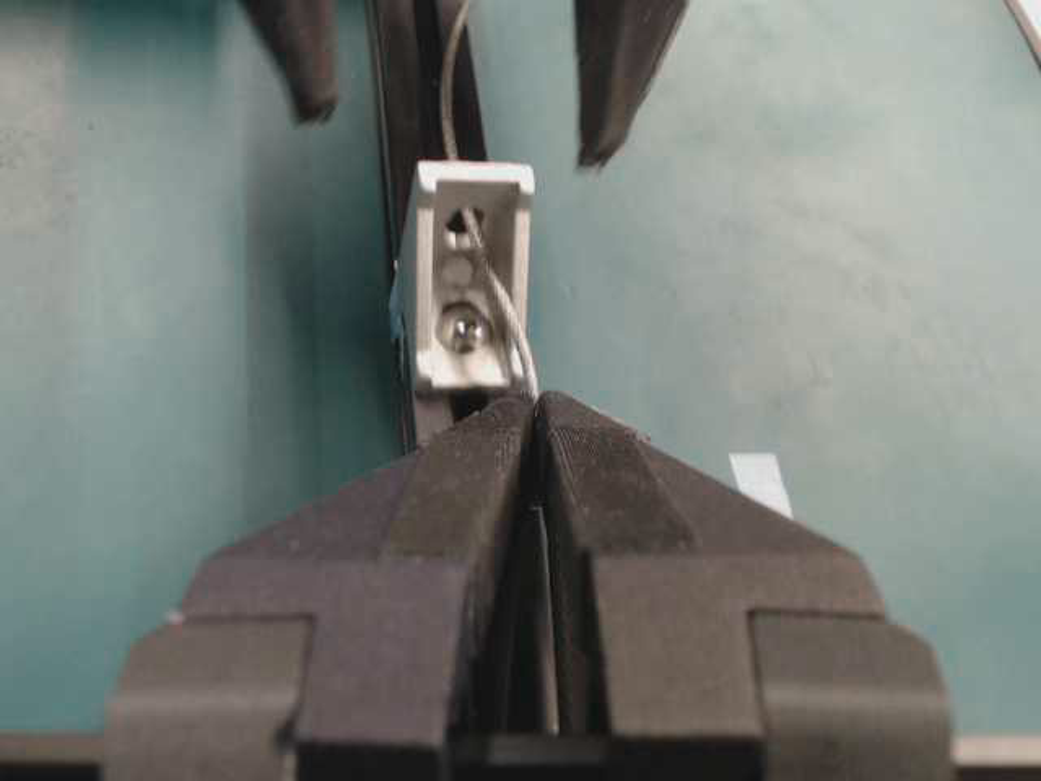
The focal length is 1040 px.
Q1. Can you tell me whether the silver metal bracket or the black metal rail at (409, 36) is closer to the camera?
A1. the silver metal bracket

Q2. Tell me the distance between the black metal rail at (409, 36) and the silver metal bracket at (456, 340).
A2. 3.3 in

